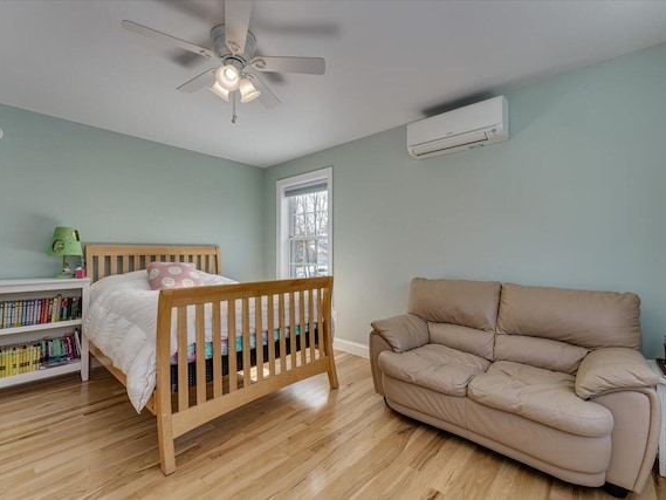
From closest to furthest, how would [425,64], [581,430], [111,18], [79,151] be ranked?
1. [581,430]
2. [111,18]
3. [425,64]
4. [79,151]

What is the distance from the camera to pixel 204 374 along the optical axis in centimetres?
179

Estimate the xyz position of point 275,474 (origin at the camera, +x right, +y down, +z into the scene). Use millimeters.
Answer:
(-297, 1161, 1606)

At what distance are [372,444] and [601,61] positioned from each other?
2.86m

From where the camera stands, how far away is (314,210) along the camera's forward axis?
4.07 metres

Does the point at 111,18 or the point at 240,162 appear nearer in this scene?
the point at 111,18

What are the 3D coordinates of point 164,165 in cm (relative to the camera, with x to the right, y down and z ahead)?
(-193, -96, 356)

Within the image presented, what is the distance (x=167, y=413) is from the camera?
1.63 m

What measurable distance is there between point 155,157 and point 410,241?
2.94 meters

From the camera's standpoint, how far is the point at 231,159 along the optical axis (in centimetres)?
415

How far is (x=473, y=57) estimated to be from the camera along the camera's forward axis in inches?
78.9

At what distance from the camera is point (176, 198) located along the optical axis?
12.0 feet

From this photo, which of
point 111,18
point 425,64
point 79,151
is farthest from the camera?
point 79,151

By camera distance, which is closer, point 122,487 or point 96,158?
point 122,487

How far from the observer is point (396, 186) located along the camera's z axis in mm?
3114

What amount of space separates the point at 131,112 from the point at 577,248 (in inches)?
147

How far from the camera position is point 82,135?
3000 millimetres

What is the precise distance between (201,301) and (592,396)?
204 cm

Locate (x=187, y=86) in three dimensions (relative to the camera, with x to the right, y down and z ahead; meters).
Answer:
(-0.89, -1.01, 1.91)

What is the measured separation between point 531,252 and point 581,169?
0.64 m

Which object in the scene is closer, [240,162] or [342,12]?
[342,12]

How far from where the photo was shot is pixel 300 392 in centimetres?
252

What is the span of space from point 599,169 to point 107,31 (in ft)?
10.3
